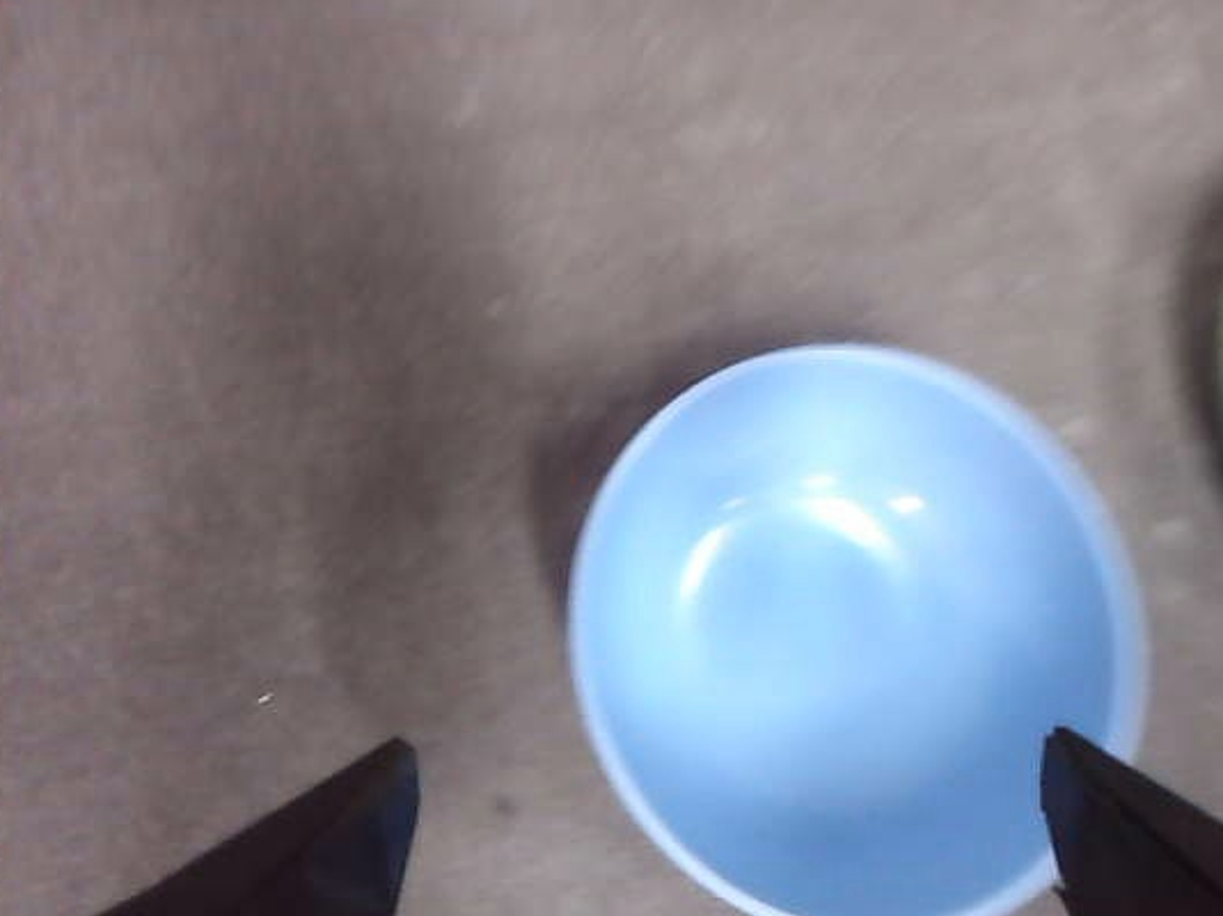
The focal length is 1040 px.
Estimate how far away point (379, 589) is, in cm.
26.9
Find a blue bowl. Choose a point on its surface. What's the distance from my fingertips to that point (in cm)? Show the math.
Where the fingertips would meet: at (742, 764), depth ~ 12.3 cm
Blue bowl: at (855, 637), depth ~ 28.4 cm
Forward = object depth - fingertip depth = 28.4 - 12.3 = 16.1 cm
Right of the fingertips ~ 3.2 cm
Down from the fingertips ~ 0.4 cm
Straight-line distance = sqrt(forward**2 + right**2 + down**2) = sqrt(16.1**2 + 3.2**2 + 0.4**2) = 16.4 cm
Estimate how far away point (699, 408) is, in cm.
24.4
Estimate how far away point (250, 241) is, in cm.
28.1
